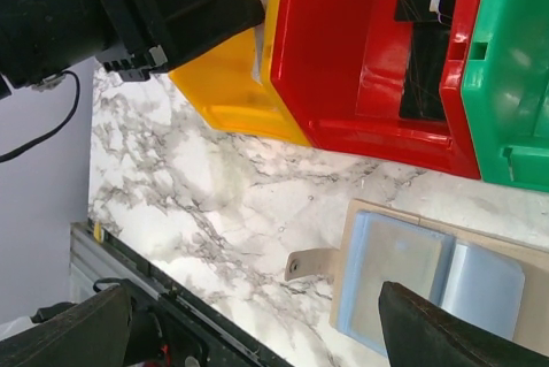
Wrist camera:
Q: To reach the green bin seen at (x=544, y=128) from the image centre, should the gripper move away from or towards the image's right edge? Format: JSON
A: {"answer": "towards"}
Q: Would a gripper starting at the left edge of the image have more or less risk of hitting the green bin seen at (x=544, y=128) than one at the right edge? Format: JSON
A: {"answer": "less"}
